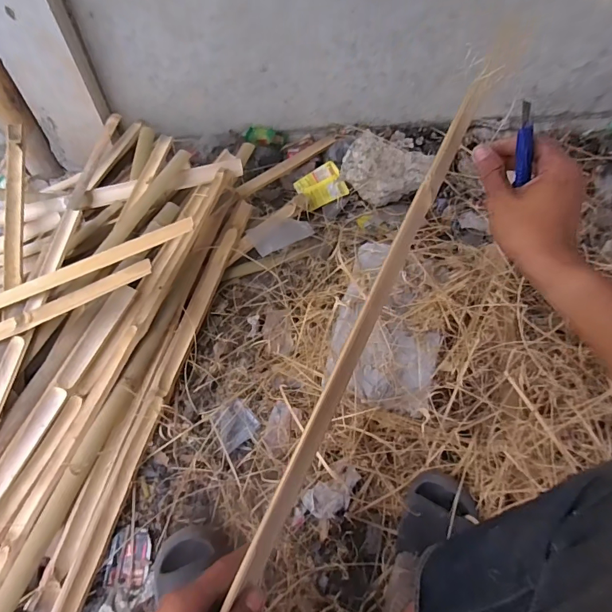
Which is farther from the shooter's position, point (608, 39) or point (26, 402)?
point (608, 39)

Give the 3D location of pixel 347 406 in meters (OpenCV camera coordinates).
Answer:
(0.072, 0.187, 0.737)

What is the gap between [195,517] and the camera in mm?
706

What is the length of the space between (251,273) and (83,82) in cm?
60.4

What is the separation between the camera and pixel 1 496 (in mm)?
648

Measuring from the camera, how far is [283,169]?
1.094m

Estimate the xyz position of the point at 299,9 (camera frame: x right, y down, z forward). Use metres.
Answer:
(-0.021, -0.639, 0.904)

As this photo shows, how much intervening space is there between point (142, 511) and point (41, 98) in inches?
38.70

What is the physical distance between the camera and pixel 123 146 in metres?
1.062

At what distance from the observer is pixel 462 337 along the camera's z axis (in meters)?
0.766

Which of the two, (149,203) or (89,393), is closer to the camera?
(89,393)

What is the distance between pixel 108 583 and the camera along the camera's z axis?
0.636m

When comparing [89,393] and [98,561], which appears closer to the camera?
[98,561]

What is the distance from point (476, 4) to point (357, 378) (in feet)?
2.779

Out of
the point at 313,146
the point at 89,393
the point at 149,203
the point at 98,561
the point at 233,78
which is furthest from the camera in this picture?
the point at 313,146

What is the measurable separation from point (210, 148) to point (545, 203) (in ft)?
3.243

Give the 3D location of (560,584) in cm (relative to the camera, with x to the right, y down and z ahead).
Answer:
(19.7, 21.9, 32.5)

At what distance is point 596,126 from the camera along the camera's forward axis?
1.229 metres

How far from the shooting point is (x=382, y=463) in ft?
2.451

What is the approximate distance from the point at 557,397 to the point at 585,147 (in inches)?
33.41

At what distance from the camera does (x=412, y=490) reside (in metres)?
0.721

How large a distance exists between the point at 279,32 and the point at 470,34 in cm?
43.4

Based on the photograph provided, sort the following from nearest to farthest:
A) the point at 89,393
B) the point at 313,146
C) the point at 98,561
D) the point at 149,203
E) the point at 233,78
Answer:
the point at 98,561
the point at 89,393
the point at 149,203
the point at 233,78
the point at 313,146
